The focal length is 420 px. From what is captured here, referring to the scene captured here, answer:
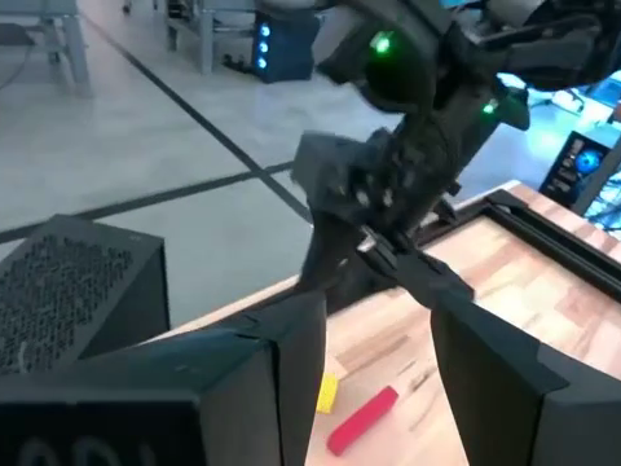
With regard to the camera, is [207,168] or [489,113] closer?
[489,113]

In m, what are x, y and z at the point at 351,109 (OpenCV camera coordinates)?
(0.324, -0.964, 3.271)

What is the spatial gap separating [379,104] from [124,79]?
10.600 ft

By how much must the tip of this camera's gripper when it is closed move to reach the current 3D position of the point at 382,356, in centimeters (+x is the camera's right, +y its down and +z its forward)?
(6.0, 11.2, 33.4)

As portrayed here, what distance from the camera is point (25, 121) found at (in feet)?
7.850

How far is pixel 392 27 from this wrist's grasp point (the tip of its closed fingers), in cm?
17.5

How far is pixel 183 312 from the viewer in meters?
1.510

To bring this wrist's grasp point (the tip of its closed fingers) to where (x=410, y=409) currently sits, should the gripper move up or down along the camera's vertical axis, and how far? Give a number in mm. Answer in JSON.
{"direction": "down", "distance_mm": 151}

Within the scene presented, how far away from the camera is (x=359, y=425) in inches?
14.10

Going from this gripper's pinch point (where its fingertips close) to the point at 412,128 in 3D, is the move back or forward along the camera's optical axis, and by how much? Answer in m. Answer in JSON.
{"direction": "forward", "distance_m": 0.154}

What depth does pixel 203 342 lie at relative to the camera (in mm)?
64

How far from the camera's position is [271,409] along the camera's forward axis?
0.059 metres

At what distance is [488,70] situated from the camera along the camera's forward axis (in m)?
0.241

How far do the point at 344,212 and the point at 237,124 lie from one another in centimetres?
261.0

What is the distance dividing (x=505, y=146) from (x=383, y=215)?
328.8cm

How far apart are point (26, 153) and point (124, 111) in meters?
0.662

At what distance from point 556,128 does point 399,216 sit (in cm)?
416.4

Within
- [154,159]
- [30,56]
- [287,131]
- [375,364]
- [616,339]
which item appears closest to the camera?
[375,364]

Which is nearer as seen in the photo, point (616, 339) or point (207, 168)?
point (616, 339)

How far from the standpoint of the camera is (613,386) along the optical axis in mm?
57

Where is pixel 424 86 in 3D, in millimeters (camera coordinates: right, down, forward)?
(67, -86, 242)

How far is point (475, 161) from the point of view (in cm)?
286.8

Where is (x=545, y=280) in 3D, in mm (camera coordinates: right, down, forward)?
(346, 70, 591)

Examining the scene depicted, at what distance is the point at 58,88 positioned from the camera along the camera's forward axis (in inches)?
108.23

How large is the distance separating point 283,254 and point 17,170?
1323 millimetres

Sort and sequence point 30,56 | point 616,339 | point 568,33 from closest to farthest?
point 568,33 → point 616,339 → point 30,56

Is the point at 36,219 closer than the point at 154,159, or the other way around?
the point at 36,219
